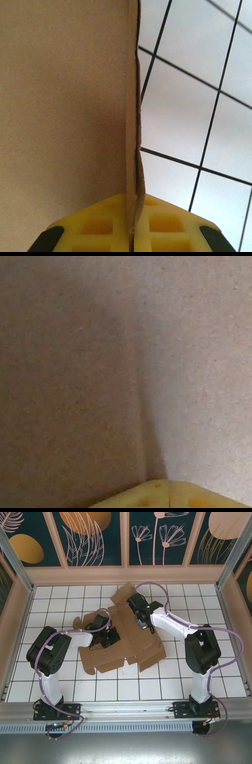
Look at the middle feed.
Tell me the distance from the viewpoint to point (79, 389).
About 8.2 centimetres

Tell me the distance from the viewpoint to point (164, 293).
About 8.6 centimetres

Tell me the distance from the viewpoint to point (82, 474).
About 8.8 centimetres

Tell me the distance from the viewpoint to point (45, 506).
About 8.5 centimetres

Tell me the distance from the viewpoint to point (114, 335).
About 8.2 centimetres

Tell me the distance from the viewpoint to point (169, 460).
About 9.9 centimetres

